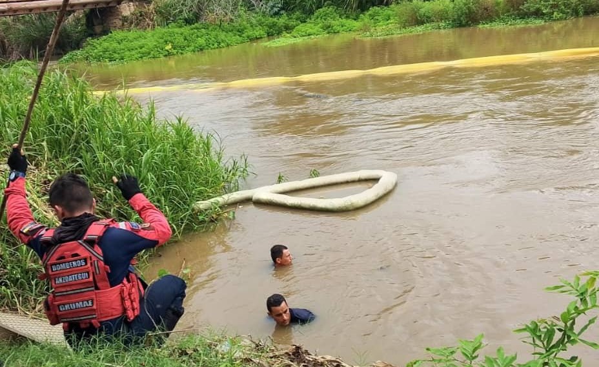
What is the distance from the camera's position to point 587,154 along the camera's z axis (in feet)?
21.0

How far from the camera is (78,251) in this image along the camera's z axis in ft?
8.63

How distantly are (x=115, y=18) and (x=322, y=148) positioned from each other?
18.2 m

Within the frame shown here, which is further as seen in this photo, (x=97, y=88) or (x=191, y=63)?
(x=191, y=63)

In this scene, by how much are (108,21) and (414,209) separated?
68.5 feet

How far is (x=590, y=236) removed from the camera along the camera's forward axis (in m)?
4.60

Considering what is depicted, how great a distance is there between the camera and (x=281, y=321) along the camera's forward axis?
155 inches

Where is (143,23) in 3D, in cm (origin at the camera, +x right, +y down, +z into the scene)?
(-623, -638, 2364)

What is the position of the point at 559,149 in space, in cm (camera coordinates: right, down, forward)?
(292, -38, 666)

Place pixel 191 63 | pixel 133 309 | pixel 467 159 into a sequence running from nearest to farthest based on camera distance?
pixel 133 309 → pixel 467 159 → pixel 191 63

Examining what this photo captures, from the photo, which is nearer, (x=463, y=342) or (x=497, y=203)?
(x=463, y=342)

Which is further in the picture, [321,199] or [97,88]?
[97,88]

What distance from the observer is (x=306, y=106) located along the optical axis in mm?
10438

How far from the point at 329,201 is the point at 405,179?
41.2 inches

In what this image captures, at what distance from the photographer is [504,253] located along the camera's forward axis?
4.54 metres

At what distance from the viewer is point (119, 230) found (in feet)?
8.84

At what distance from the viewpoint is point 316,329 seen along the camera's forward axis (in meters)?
3.90

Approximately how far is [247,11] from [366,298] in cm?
2187

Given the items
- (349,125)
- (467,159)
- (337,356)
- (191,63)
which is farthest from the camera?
(191,63)

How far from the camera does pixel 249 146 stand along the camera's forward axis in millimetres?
8414

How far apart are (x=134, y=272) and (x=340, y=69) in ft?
37.1

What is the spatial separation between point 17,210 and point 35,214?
68.5 inches

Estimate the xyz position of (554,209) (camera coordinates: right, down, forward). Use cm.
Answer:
(223, 22, 517)
